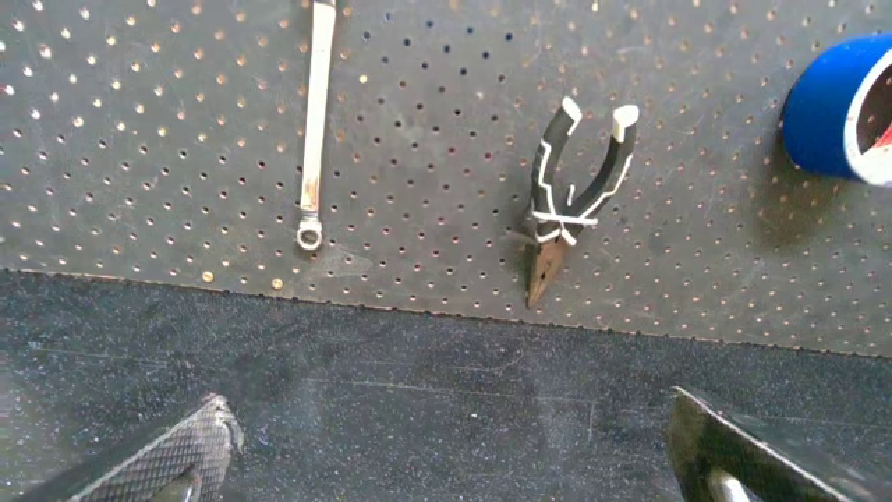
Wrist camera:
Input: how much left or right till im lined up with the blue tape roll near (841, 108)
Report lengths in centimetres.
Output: Maybe 24.0 centimetres to the right.
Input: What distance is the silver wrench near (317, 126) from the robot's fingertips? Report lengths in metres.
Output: About 0.263 metres straight-line.
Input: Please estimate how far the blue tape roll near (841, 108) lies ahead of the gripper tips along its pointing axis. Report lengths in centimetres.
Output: About 23.9 centimetres along the axis.
